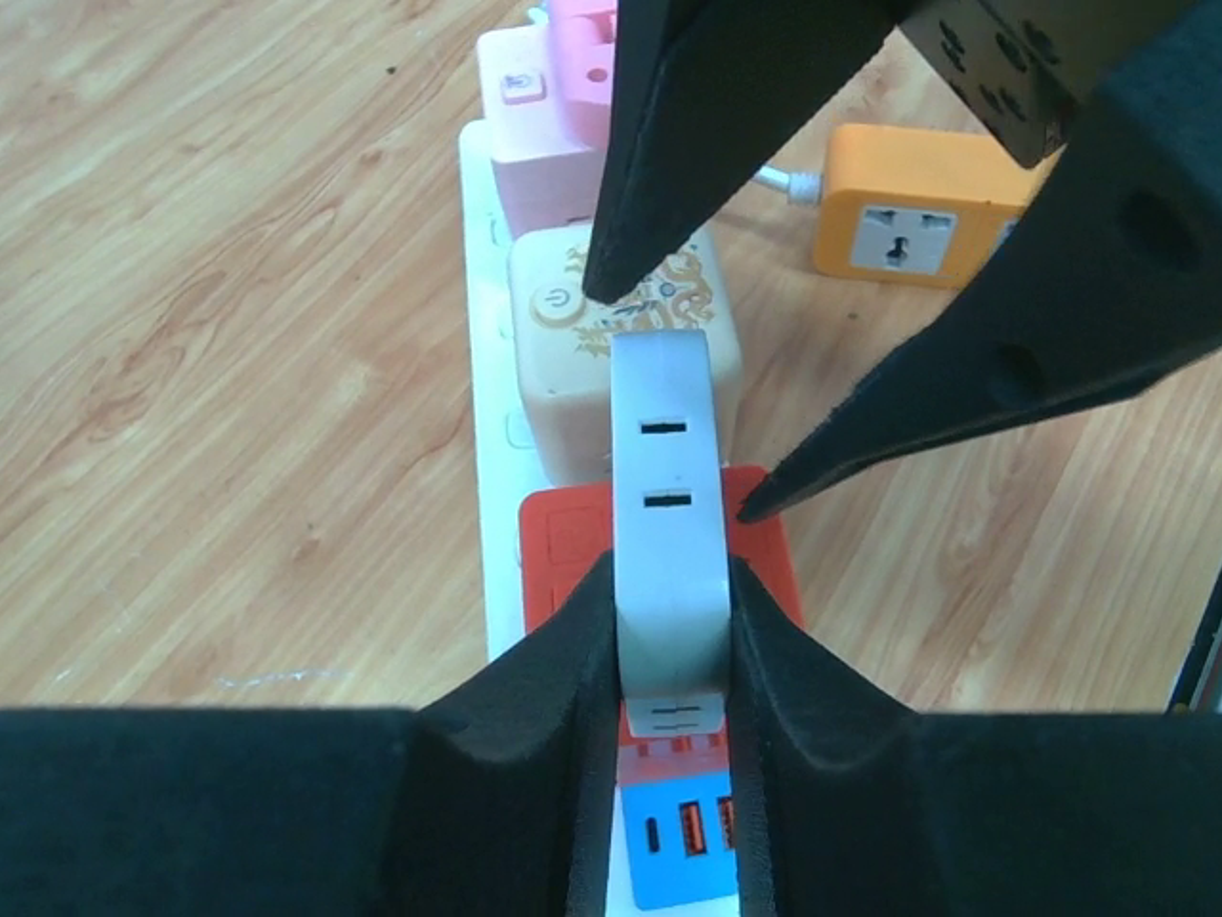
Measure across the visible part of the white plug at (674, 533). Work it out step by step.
True size ~ 1.6 cm
Opposite edges: (614, 536), (725, 531)
Size in pixels = sqrt((725 - 614)**2 + (536 - 531)**2) = 111 px
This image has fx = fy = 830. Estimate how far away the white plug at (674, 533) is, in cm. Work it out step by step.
Depth = focal length * true size / size in pixels = 830 * 1.6 / 111 = 12.0 cm
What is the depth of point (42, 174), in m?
0.359
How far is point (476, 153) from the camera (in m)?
0.327
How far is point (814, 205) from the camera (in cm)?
31.4
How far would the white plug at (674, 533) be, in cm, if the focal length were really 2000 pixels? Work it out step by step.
Depth = focal length * true size / size in pixels = 2000 * 1.6 / 111 = 28.8 cm
